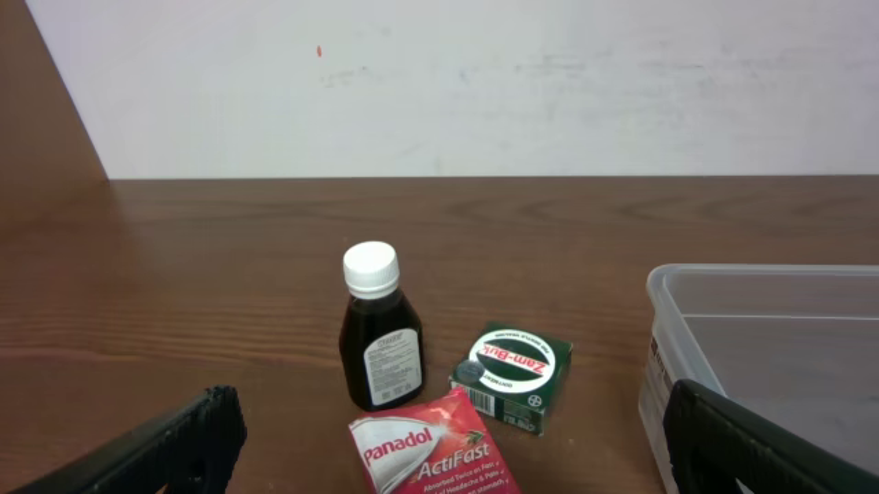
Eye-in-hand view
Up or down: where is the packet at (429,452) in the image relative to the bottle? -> down
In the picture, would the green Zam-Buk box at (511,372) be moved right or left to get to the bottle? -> left
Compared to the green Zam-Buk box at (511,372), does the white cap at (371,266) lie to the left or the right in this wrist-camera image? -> left
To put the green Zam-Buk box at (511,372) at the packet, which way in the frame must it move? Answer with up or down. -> down
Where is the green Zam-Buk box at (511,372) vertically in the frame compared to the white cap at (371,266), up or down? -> down
